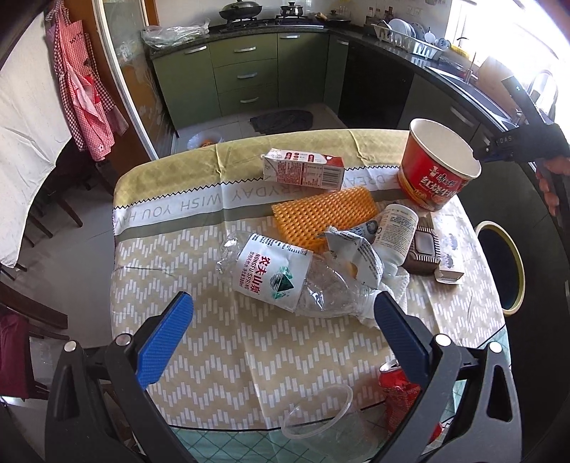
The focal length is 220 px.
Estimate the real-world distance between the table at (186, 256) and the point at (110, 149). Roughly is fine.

around 1170 millimeters

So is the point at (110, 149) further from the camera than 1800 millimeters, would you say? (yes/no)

no

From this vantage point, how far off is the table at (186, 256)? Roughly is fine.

around 273 millimeters

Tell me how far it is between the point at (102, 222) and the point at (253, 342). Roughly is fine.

around 1572 millimeters

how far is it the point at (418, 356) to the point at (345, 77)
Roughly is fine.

around 1638 millimeters

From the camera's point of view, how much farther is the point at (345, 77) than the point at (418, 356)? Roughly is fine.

around 1130 millimeters

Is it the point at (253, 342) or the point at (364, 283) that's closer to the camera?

the point at (364, 283)

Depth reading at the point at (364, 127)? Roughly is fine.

around 1240 millimeters

